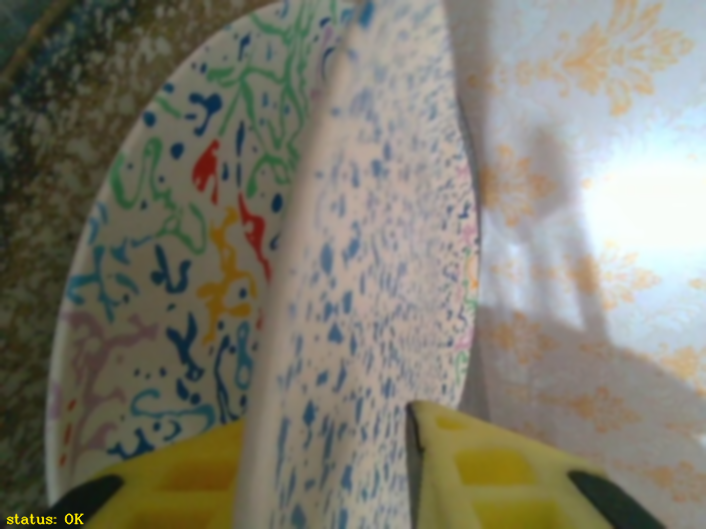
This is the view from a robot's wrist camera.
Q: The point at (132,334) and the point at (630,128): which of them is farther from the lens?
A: the point at (630,128)
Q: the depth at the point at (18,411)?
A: 8.4cm
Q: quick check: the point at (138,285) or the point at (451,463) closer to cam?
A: the point at (451,463)
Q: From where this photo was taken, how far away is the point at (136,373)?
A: 10.2cm
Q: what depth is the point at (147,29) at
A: 9.8cm
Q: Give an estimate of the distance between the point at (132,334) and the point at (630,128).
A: 26.4cm
